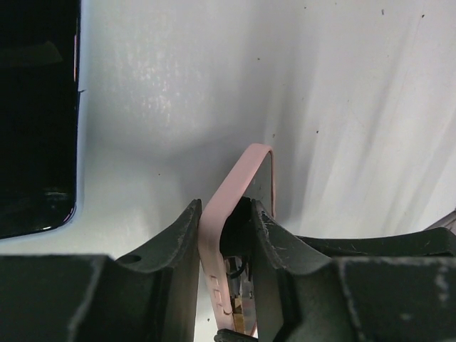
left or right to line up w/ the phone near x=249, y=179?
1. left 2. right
2. right
